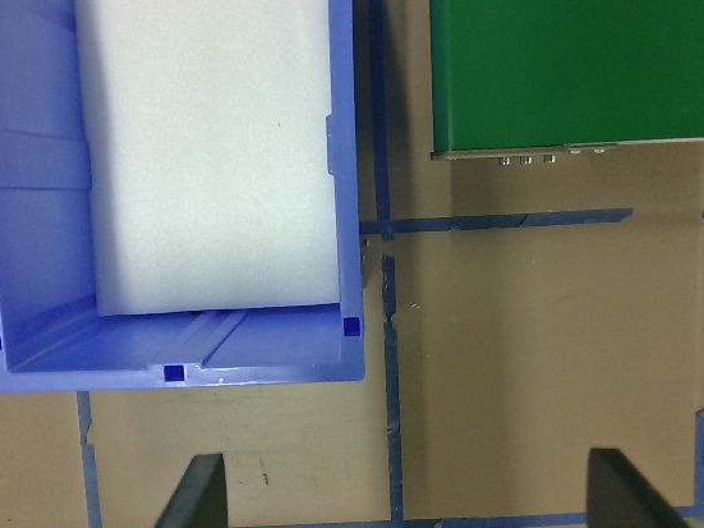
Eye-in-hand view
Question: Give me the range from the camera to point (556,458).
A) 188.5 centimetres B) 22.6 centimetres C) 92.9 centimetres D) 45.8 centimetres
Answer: D

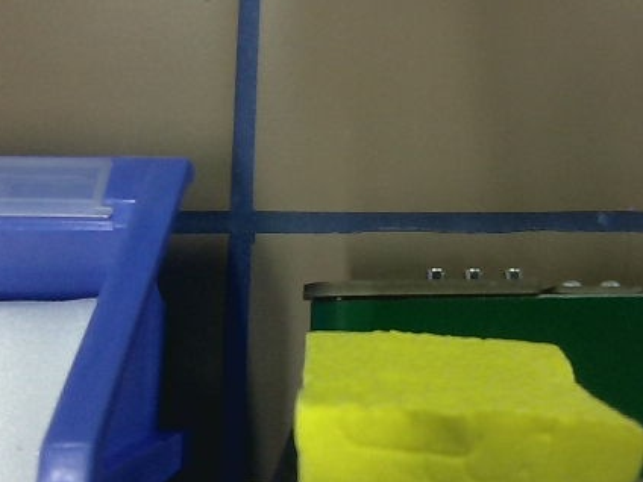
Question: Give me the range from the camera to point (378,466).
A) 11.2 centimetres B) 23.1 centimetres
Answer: A

